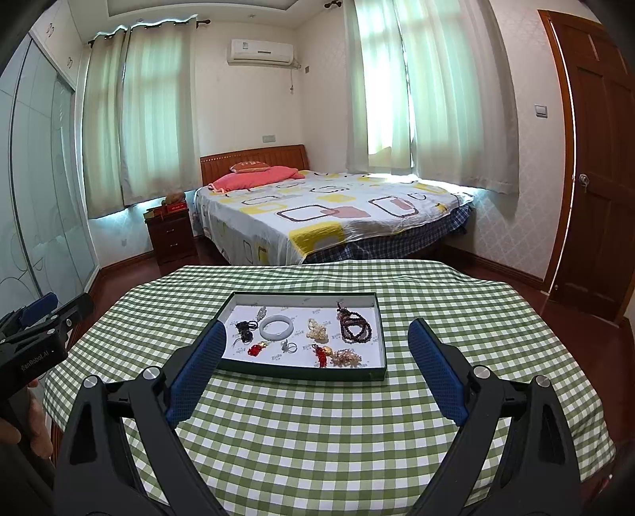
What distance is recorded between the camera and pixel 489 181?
130.9 cm

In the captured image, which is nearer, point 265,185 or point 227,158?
point 265,185

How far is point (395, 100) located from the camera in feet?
5.39

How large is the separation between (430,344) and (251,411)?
0.32 meters

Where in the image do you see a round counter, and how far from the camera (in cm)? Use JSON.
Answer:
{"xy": [317, 417], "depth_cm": 29.2}

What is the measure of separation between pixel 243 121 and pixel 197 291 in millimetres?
2591

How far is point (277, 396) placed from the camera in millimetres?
329

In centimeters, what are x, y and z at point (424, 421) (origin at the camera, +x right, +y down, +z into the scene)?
(14.8, 23.0, 26.0)

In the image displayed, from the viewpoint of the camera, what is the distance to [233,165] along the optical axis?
2.52m

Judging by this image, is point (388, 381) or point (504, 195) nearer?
point (388, 381)

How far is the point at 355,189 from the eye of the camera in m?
1.61

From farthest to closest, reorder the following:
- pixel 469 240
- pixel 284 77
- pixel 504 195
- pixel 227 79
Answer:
pixel 284 77
pixel 227 79
pixel 469 240
pixel 504 195

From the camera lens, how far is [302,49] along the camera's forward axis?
2.38m

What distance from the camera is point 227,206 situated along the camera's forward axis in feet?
4.71

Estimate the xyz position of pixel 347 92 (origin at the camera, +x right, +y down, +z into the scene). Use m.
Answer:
(0.288, -1.620, 2.019)

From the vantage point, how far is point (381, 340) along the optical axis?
399mm

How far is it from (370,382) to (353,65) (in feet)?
8.20

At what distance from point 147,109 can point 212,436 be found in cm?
281.5
